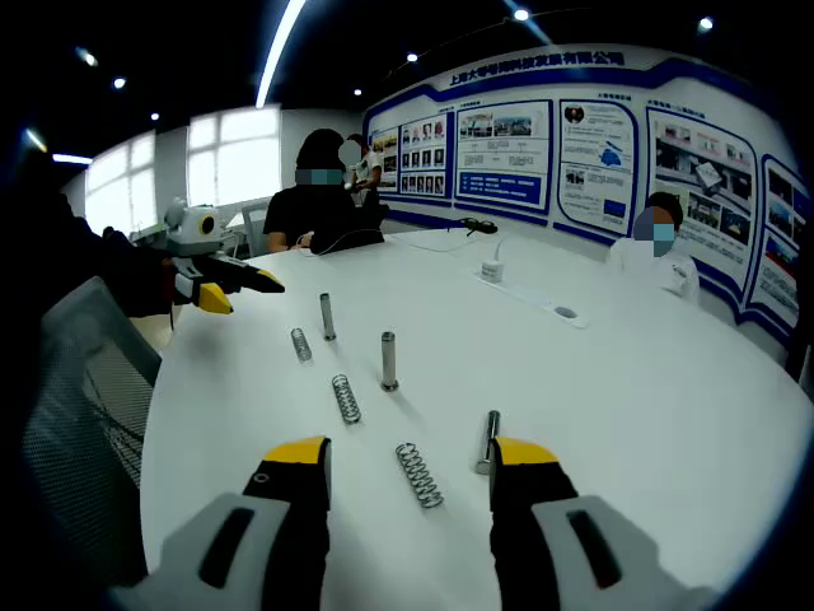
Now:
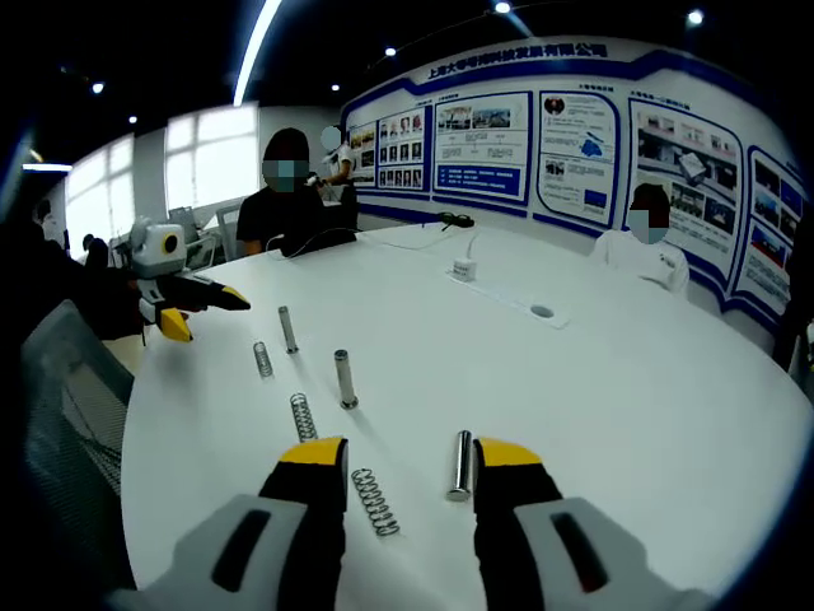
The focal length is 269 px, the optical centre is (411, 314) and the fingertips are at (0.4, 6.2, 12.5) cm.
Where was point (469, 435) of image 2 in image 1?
[498, 415]
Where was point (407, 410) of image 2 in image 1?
[444, 393]
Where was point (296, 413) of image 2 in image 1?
[338, 393]
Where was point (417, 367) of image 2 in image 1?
[452, 356]
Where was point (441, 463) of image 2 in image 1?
[472, 440]
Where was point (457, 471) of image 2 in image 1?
[485, 445]
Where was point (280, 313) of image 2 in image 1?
[321, 300]
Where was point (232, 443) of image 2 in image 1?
[268, 421]
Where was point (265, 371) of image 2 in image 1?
[303, 355]
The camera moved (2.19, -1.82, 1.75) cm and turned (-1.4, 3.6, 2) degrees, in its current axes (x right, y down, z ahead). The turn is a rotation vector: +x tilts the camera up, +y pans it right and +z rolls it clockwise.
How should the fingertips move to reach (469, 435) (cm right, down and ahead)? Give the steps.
Same point in image 1: (498, 415)
Lens distortion: small
Without the rotation = (498, 415) rotated by (1.4, -3.6, -2) degrees = (482, 403)
Disparity in y = 403 − 435 = -32 px
Pixels from centre = 403 − 314 = 89 px
Depth = (focal length × move down − pixels from centre × move ahead) ÷ disparity = (269 × (-1.82) − 89 × 1.75) ÷ (-32) = (-489.58 − 155.75) ÷ (-32) = -645.33 ÷ (-32) = 20.2 cm
Right of the camera ≈ 4.8 cm
Down from the camera ≈ 10.0 cm
From the fingertips = (right, down, depth) − fingertips = (4.8, 10.0, 20.2) − (0.4, 6.2, 12.5) = (4.4, 3.8, 7.7) cm
Would the fingertips close on that exact spot? no
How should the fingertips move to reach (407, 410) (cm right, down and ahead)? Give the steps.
Same point in image 1: (444, 393)
Lens distortion: too large to triangulate
Depth ≈ 22.8 cm
Right of the camera ≈ -0.3 cm
Down from the camera ≈ 8.5 cm
From the fingertips = (right, down, depth) − fingertips = (-0.3, 8.5, 22.8) − (0.4, 6.2, 12.5) = (-0.7, 2.3, 10.3) cm
Would the fingertips close on that exact spot? no
